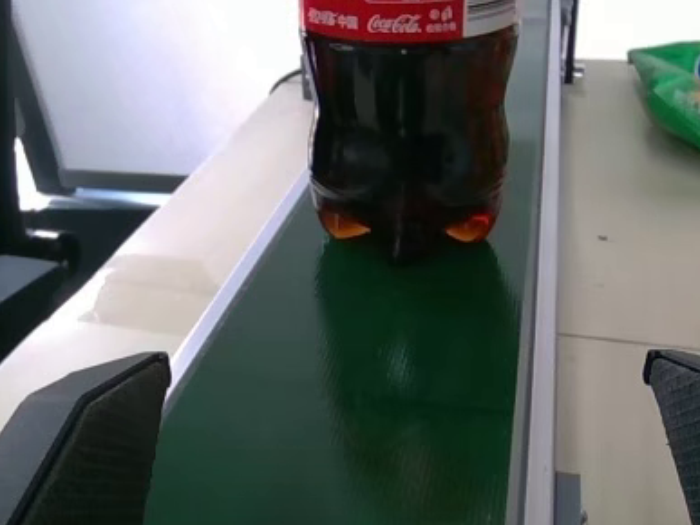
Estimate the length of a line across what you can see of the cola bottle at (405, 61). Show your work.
Physical span ~ 5.6 cm
Endpoints: (306, 61), (512, 61)
Span in pixels = 512 - 306 = 206 px
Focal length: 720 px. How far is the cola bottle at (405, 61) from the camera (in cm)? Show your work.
Distance = focal length * physical span / span in pixels = 720 * 5.6 / 206 = 19.6 cm
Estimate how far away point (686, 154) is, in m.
0.430
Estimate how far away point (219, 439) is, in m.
0.151
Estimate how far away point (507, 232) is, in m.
0.224
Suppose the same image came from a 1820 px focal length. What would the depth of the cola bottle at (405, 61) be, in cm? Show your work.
Distance = focal length * physical span / span in pixels = 1820 * 5.6 / 206 = 49.5 cm
